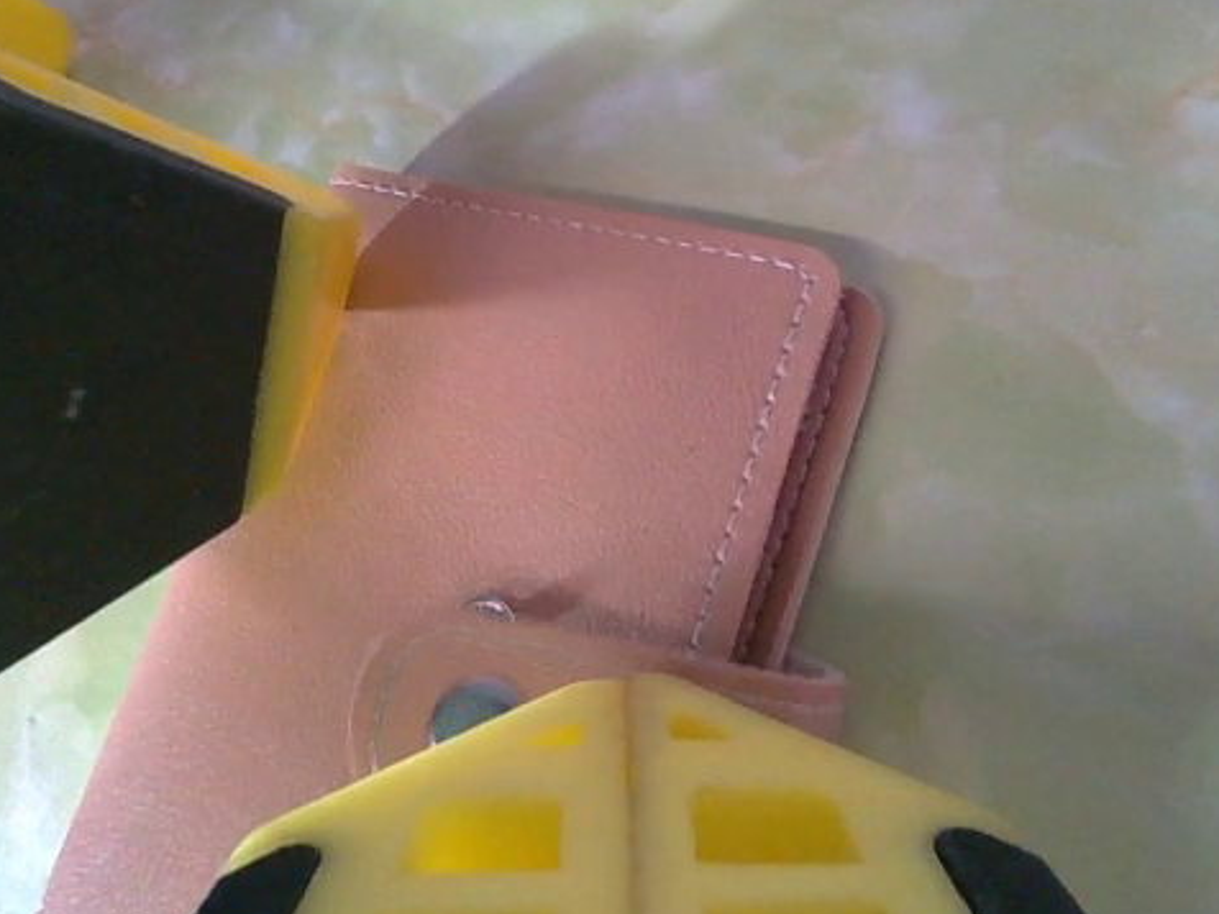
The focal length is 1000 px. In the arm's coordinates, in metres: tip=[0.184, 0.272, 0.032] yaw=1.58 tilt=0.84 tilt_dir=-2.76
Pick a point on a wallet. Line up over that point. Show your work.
Wallet: pixel (567, 469)
Where the gripper would land: (698, 717)
Error right in the picture ≈ -0.011 m
Error up in the picture ≈ 0.027 m
Picture right, in the arm's axes = (cos(yaw), sin(yaw)) = (cos(1.58), sin(1.58)) = (-0.009, 1.000)
Picture up, in the arm's axes = (-sin(yaw), cos(yaw)) = (-1.000, -0.009)
Move = error right × picture right + error up × picture up = -0.011 × (-0.009, 1.000) + 0.027 × (-1.000, -0.009) = (-0.027, -0.011) m
Target = tip + move = (0.184, 0.272) + (-0.027, -0.011) = (0.157, 0.261) m
Distance to move = √((-0.027)² + (-0.011)²) = 0.029 m
Lined up before the move (within 0.02 m)? 0.029 ≥ 0.02, so no
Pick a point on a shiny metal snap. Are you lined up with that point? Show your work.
Shiny metal snap: pixel (492, 692)
Where the gripper would land: (698, 717)
Error right in the picture ≈ -0.019 m
Error up in the picture ≈ 0.003 m
Picture right, in the arm's axes = (cos(yaw), sin(yaw)) = (cos(1.58), sin(1.58)) = (-0.009, 1.000)
Picture up, in the arm's axes = (-sin(yaw), cos(yaw)) = (-1.000, -0.009)
Move = error right × picture right + error up × picture up = -0.019 × (-0.009, 1.000) + 0.003 × (-1.000, -0.009) = (-0.003, -0.019) m
Target = tip + move = (0.184, 0.272) + (-0.003, -0.019) = (0.181, 0.253) m
Distance to move = √((-0.003)² + (-0.019)²) = 0.019 m
Lined up (within 0.02 m)? 0.019 < 0.02, so yes
